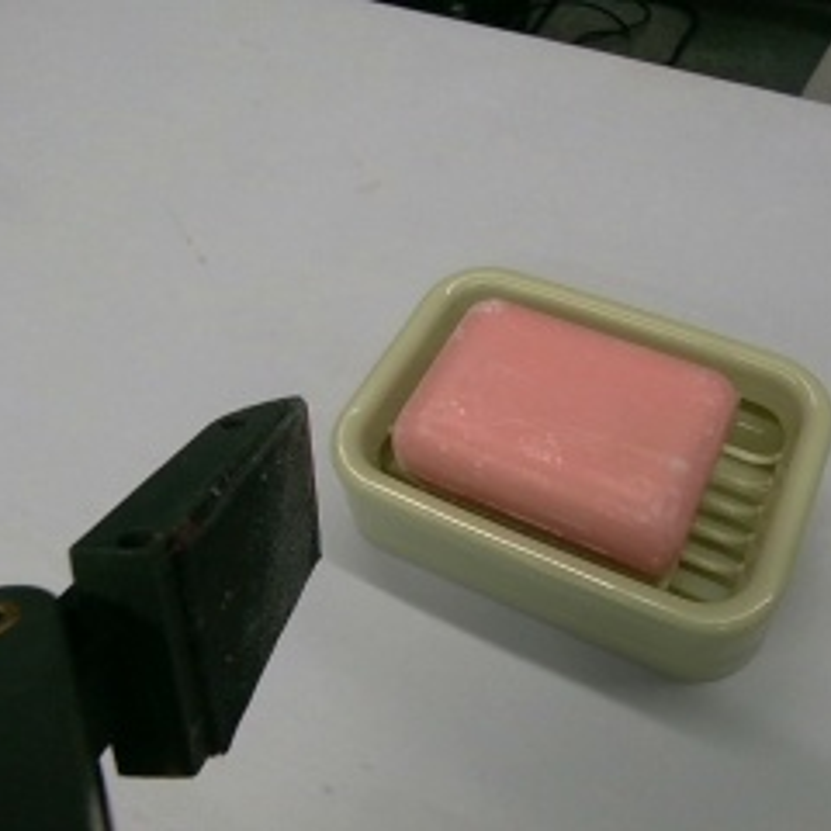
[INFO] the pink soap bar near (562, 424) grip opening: 5.2 centimetres
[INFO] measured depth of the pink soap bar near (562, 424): 18.4 centimetres
